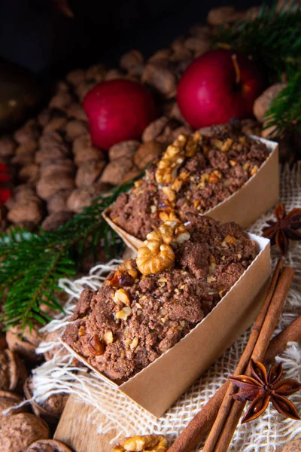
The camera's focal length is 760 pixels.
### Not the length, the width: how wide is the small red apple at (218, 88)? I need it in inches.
About 2.5 in.

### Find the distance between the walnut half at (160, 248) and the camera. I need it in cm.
About 38.6 cm.

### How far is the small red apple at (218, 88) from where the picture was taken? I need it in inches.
About 21.1 in.

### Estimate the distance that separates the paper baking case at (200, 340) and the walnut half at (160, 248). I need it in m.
About 0.051 m.

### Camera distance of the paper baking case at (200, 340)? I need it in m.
About 0.377 m.

